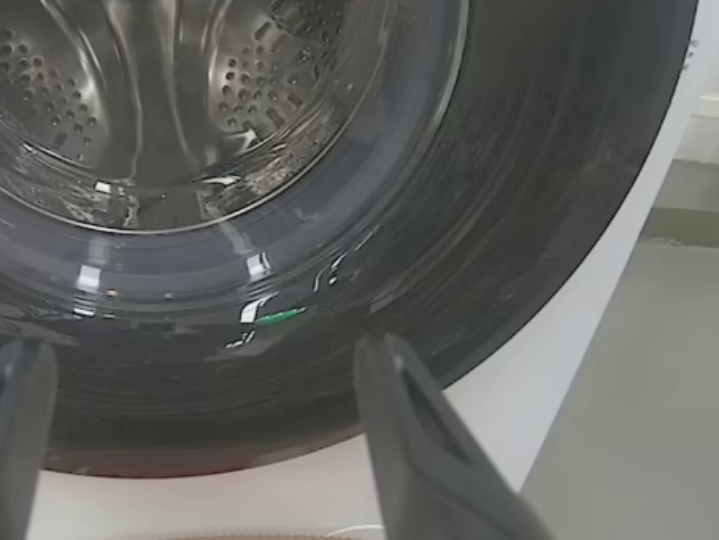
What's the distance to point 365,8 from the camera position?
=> The depth is 39.6 centimetres.
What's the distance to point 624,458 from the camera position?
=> The depth is 94.7 centimetres.
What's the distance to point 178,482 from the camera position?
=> The depth is 51.3 centimetres.
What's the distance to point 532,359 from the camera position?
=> The depth is 53.1 centimetres.
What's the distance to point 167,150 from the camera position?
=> The depth is 43.5 centimetres.
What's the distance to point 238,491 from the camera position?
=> The depth is 52.8 centimetres.
